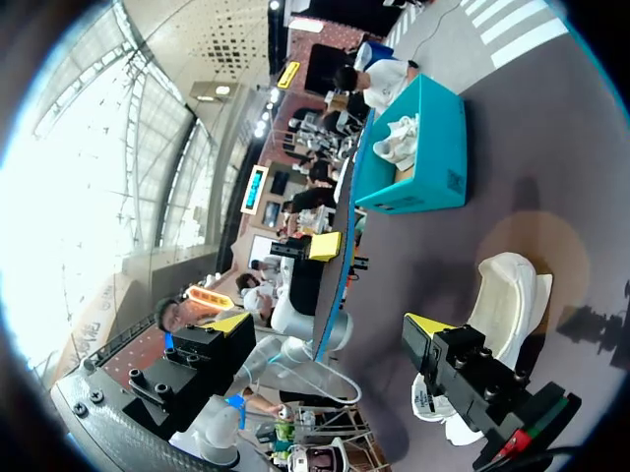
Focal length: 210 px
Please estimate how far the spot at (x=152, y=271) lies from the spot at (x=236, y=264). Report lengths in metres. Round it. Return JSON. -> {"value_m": 3.2}
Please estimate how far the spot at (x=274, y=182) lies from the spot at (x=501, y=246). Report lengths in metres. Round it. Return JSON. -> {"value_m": 7.2}
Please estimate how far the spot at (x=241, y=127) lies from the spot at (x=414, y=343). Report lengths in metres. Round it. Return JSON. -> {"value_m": 7.3}
